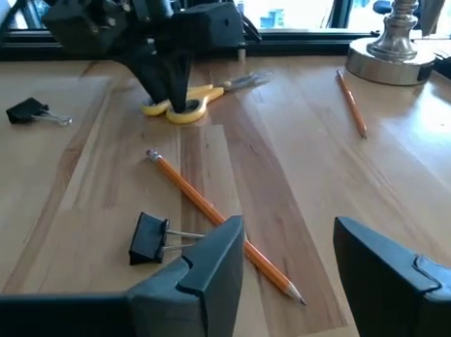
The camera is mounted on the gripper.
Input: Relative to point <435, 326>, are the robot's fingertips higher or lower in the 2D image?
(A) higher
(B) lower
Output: (A)
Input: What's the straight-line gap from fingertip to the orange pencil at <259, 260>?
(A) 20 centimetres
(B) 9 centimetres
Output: (B)
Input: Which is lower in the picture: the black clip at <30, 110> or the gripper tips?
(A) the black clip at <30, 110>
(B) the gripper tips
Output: (B)
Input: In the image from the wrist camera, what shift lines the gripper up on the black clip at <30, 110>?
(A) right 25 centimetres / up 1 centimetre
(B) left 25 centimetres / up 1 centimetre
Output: (B)
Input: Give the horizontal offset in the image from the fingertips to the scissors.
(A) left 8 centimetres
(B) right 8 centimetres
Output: (A)
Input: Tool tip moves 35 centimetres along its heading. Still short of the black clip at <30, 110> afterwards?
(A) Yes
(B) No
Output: (B)
